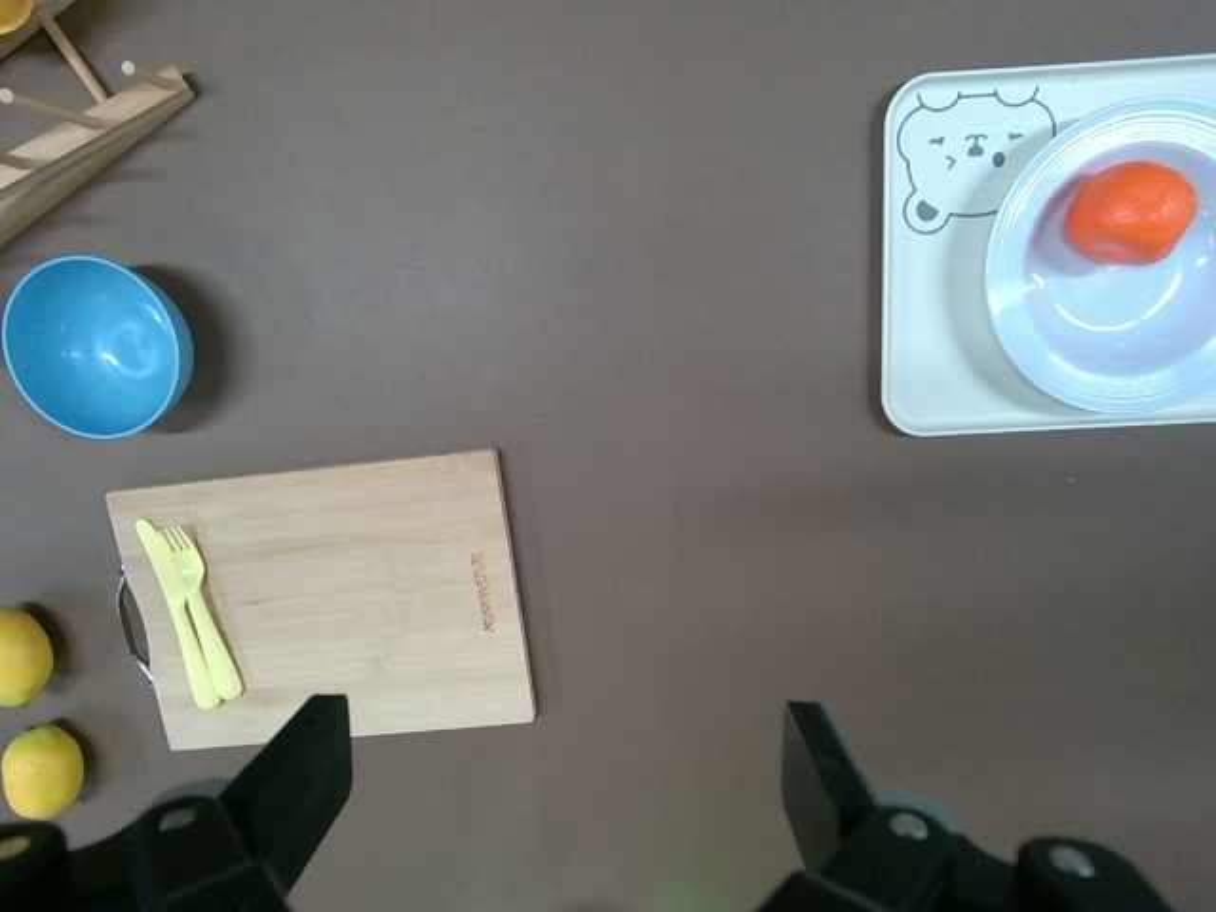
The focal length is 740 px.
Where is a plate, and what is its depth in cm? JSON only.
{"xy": [1108, 337], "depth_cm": 56.6}
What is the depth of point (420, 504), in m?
0.60
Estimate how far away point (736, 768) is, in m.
0.65
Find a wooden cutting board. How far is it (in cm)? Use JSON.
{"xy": [361, 580], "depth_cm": 61.3}
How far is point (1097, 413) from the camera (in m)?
0.57
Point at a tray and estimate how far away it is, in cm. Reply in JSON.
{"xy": [952, 380], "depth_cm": 57.7}
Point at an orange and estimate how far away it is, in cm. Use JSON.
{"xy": [1133, 209], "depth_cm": 50.9}
